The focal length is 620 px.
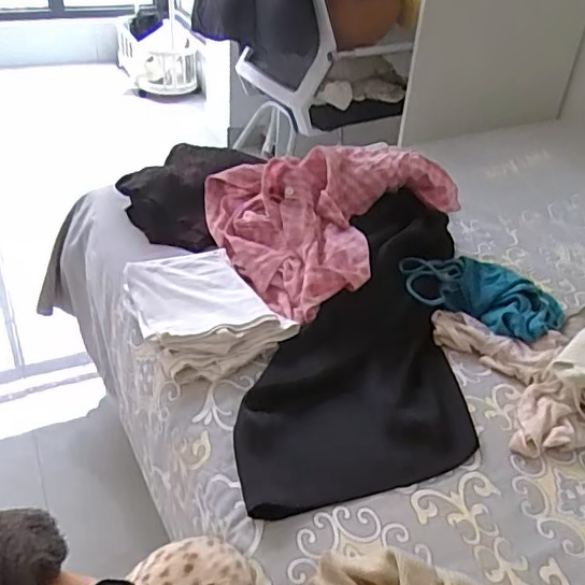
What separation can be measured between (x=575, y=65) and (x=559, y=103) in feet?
0.41

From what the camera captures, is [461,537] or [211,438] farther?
[211,438]

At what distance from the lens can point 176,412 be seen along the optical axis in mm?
777

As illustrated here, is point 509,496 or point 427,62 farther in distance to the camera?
point 427,62

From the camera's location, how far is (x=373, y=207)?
1042 mm

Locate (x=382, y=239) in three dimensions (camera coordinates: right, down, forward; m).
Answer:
(0.138, -0.082, 0.954)

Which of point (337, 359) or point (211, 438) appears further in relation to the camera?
point (337, 359)

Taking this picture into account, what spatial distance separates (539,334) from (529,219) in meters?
0.47

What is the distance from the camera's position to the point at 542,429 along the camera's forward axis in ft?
2.46

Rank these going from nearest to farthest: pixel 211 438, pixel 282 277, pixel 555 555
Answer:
pixel 555 555 → pixel 211 438 → pixel 282 277

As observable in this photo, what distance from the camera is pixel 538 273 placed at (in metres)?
1.08

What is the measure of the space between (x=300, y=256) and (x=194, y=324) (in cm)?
20.6

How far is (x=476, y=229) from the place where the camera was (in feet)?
3.88

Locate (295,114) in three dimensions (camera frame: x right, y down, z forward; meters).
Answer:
(0.007, -0.490, 1.705)

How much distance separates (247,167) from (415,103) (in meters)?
0.86

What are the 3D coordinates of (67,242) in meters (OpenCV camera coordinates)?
(-0.441, -0.098, 1.213)

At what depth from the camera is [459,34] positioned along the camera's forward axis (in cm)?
175.3

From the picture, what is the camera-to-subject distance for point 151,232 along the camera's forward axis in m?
1.11

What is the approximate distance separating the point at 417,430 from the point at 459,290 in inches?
11.81

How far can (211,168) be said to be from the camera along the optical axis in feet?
3.80

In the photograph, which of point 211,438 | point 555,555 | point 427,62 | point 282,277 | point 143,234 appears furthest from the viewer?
point 427,62

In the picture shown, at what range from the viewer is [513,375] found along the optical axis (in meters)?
0.85

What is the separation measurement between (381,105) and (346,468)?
1.32 meters
